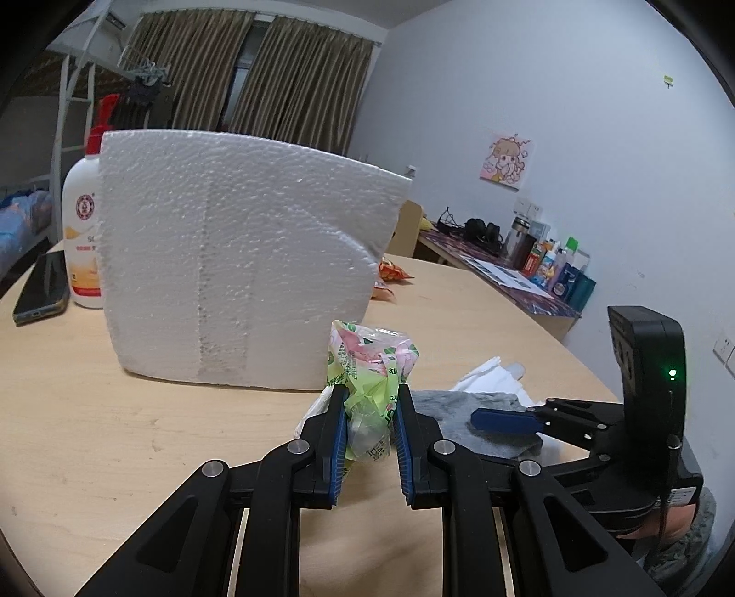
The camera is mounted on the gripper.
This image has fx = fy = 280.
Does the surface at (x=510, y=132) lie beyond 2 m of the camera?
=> no
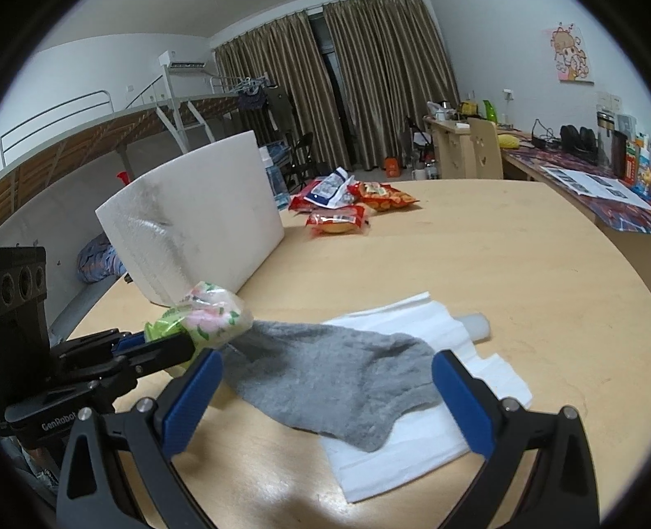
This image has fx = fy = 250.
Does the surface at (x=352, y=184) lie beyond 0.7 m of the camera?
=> no
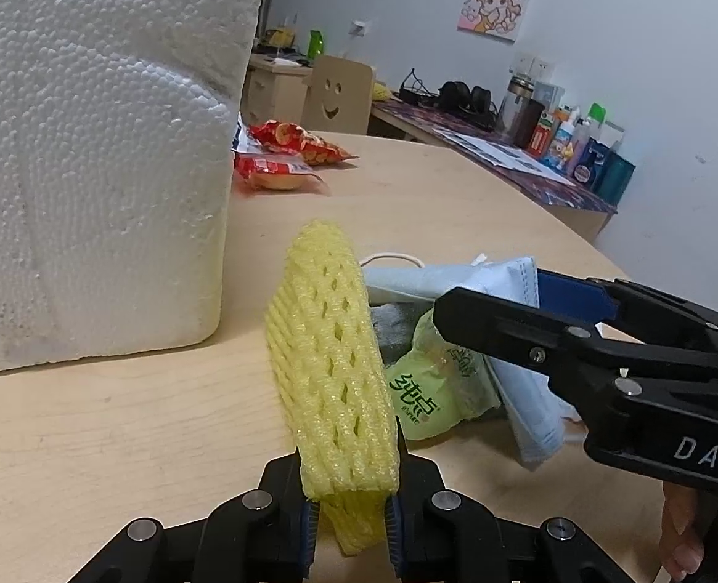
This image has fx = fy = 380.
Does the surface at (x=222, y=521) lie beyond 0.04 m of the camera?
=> yes
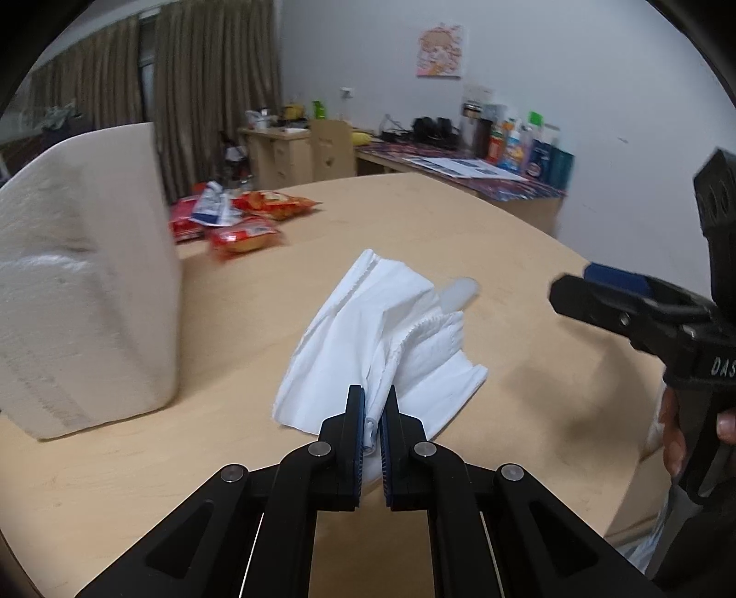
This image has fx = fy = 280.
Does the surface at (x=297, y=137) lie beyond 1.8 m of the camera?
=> no
